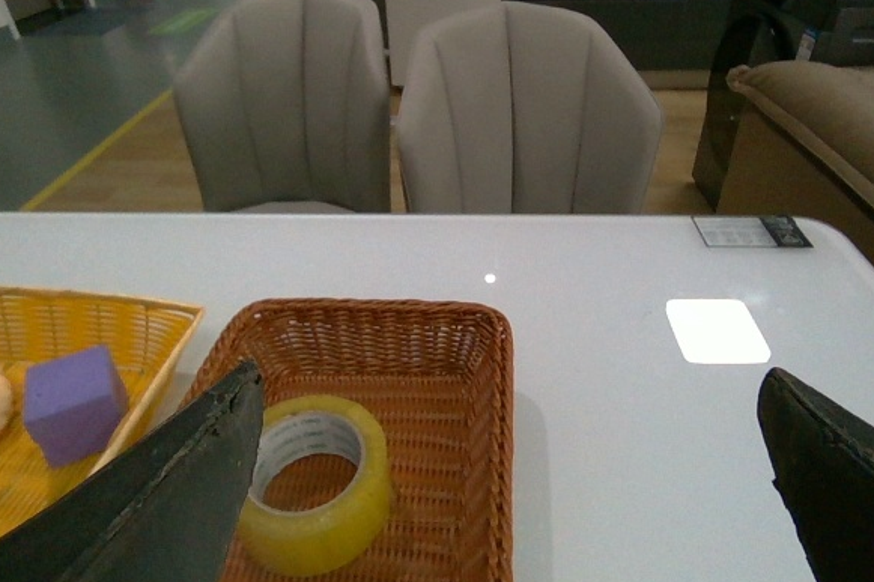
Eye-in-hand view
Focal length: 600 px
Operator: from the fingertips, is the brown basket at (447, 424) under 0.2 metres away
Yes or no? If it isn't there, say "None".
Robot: no
